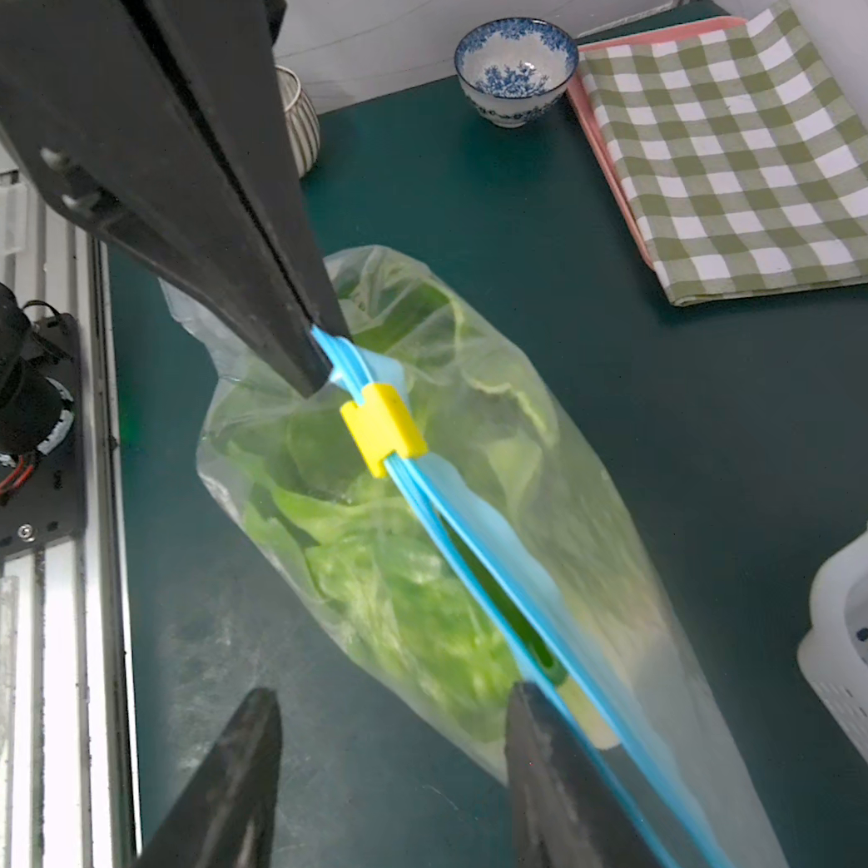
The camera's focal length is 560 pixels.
The estimated depth of the checked cloth at x=749, y=165 from the camera is 54.2 cm.
For the checked cloth at x=749, y=165, the width is 23.6 cm.
The blue-and-white bowl at x=515, y=69 appears at a camera distance of 59.2 cm.
